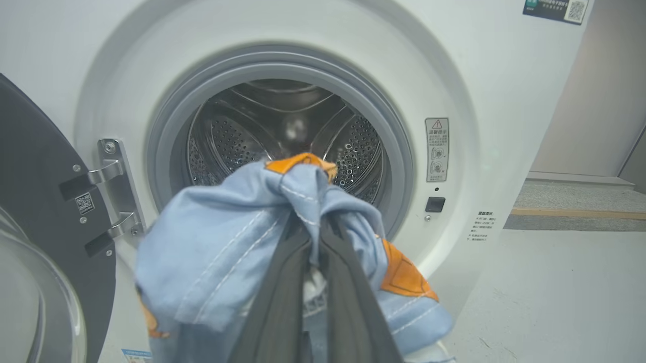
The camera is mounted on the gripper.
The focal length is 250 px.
The camera sees point column 440, row 138 at a depth of 11.1 inches.
The actual distance between point column 61, row 240 and point column 152, row 170 is close to 4.1 inches.
In this photo, of point column 564, row 314 and point column 61, row 240, the more distant one is point column 564, row 314.
The distance between the camera and point column 587, row 316 comes out to 27.7 inches.
Point column 216, row 45 appears at a camera distance of 9.1 inches.
